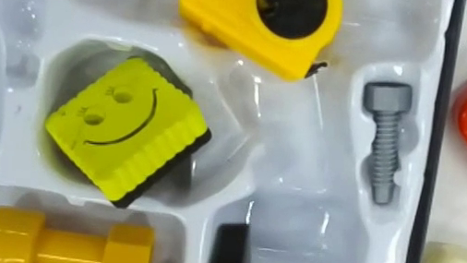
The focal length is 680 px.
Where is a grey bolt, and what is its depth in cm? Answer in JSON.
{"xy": [387, 95], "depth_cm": 28.3}
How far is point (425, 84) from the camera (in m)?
0.28
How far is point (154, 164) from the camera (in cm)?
27.3
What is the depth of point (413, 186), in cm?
29.4
